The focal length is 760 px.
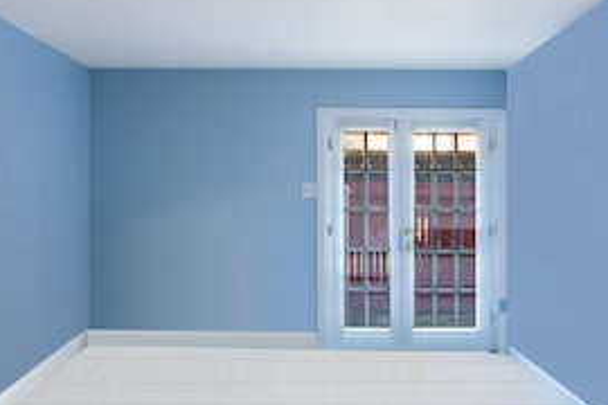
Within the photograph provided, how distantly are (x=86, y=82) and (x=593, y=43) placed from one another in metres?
4.11

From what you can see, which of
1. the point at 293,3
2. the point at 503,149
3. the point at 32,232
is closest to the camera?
the point at 293,3

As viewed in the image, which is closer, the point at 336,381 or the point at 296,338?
the point at 336,381

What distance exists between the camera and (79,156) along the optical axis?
6.36 metres

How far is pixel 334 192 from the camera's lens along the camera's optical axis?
656 centimetres

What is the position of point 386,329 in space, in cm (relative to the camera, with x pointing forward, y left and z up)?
(659, -72, -112)

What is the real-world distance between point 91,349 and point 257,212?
5.85ft

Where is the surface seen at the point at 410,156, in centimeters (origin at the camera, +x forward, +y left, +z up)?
(656, -93, 39)

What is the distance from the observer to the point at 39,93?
17.9 feet

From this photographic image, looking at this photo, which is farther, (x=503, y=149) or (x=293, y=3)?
(x=503, y=149)

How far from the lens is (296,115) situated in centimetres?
654

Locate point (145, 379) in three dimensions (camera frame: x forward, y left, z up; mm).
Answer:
(5458, 1126, -1267)

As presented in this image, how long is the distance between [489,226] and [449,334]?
1.00 m

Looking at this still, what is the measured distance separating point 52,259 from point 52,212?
1.14 feet

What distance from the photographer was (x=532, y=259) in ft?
18.4

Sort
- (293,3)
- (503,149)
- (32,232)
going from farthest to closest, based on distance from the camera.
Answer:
1. (503,149)
2. (32,232)
3. (293,3)

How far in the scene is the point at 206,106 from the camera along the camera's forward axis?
259 inches

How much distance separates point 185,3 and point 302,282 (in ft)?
9.40

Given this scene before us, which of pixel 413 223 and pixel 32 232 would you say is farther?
pixel 413 223

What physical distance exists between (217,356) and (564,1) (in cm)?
377

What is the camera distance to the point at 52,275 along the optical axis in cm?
572

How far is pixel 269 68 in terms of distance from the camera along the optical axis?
6.55 m

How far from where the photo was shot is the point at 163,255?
21.4 feet
